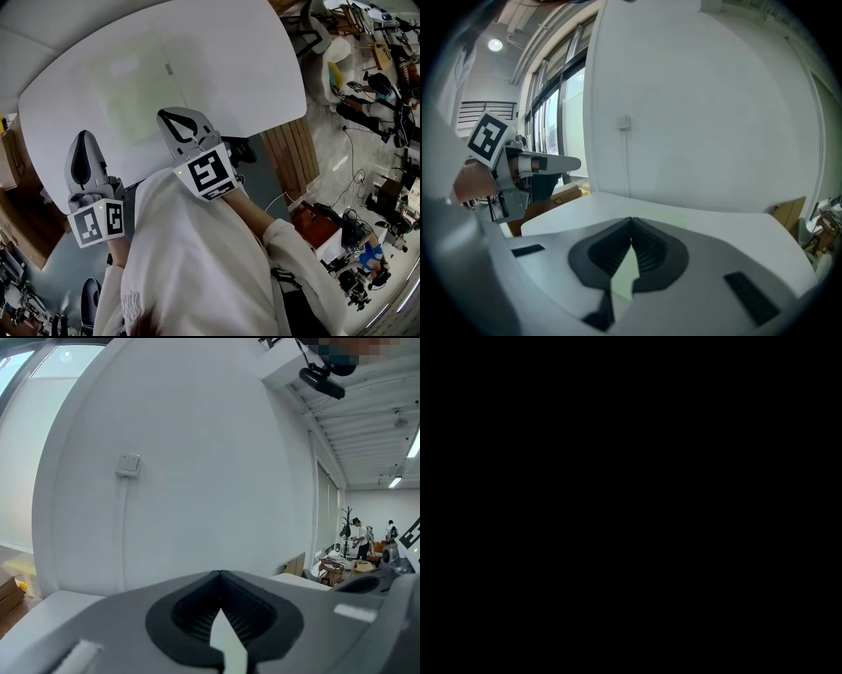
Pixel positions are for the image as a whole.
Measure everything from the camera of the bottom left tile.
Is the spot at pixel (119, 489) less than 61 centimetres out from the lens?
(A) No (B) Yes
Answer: (B)
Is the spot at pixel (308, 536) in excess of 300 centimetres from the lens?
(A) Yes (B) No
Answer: (B)
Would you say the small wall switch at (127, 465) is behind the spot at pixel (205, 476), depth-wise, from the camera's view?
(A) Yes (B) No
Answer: (B)
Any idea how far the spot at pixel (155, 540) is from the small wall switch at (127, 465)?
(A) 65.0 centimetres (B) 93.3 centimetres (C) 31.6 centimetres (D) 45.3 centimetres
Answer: (C)
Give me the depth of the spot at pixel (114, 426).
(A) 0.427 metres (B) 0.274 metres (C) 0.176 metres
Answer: (A)
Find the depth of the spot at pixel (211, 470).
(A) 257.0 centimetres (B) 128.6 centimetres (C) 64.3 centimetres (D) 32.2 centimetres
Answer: (C)
